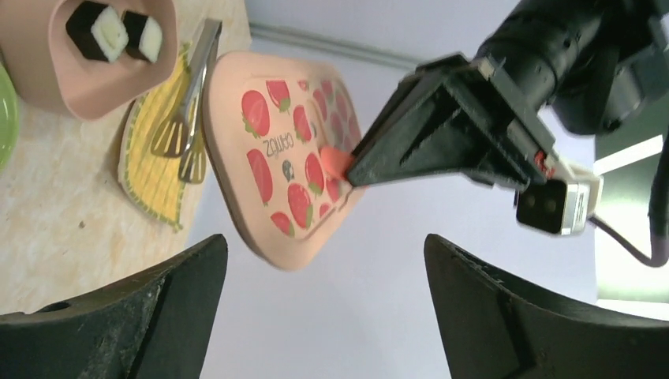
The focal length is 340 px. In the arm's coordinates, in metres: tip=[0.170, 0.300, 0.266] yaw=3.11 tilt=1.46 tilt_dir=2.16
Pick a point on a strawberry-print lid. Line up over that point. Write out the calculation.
Strawberry-print lid: pixel (279, 112)
Where the gripper would land: (273, 229)
Offset right in the picture ≈ 0.047 m
Offset up in the picture ≈ -0.034 m, after correcting for the viewing angle (in raw pixels, the point is above the landing spot)
Picture right, in the arm's axes = (cos(yaw), sin(yaw)) = (cos(3.11), sin(3.11)) = (-1.000, 0.032)
Picture up, in the arm's axes = (-sin(yaw), cos(yaw)) = (-0.032, -1.000)
Move = offset right × picture right + offset up × picture up = 0.047 × (-1.000, 0.032) + (-0.034) × (-0.032, -1.000) = (-0.046, 0.036) m
New position = tip + move = (0.170, 0.300) + (-0.046, 0.036) = (0.124, 0.336) m
Length of the move = √((-0.046)² + 0.036²) = 0.058 m
Lined up before moving (within 0.02 m)? 0.058 ≥ 0.02, so no
